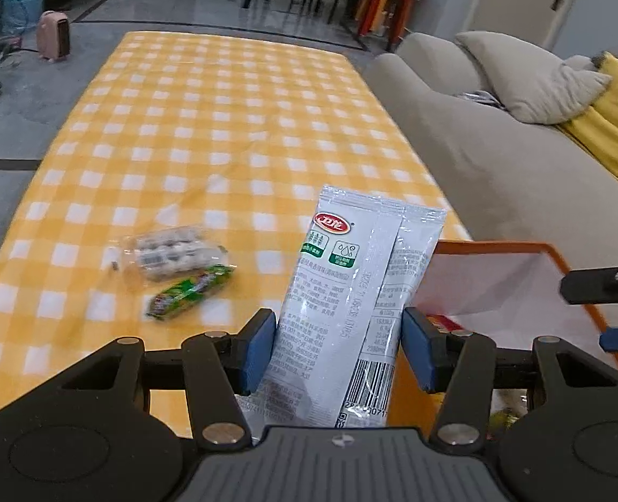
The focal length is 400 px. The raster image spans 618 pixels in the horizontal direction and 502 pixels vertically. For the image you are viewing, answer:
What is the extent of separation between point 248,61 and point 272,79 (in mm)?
96

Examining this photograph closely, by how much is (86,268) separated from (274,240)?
0.207 meters

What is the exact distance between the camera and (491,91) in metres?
1.064

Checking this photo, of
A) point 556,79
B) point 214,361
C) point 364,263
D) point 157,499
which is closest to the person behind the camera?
point 157,499

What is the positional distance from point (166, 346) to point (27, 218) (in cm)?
23.5

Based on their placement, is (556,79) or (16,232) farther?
(556,79)

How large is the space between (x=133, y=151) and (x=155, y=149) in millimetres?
32

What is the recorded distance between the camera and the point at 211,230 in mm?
434

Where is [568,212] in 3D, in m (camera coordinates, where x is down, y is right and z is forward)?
(-0.069, 0.520, 0.681)

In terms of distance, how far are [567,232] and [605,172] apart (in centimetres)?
45.8

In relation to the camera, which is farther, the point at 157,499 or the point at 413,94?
the point at 413,94

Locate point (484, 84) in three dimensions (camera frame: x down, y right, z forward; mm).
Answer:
(-509, 534, 1067)

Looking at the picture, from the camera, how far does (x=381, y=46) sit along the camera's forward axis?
2.706 m

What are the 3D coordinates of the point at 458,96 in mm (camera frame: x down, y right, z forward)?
(-439, 424, 1025)

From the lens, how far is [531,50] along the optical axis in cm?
107.0

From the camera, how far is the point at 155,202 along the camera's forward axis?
44.2 cm

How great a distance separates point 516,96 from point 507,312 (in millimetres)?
857

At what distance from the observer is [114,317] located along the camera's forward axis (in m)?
0.329

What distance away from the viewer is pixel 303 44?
241.4cm

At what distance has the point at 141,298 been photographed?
351 mm

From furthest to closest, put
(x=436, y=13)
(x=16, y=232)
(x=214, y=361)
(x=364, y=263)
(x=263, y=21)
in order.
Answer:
(x=263, y=21), (x=436, y=13), (x=16, y=232), (x=364, y=263), (x=214, y=361)

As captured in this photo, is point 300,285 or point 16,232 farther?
point 16,232

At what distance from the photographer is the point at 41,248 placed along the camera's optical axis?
0.353 m
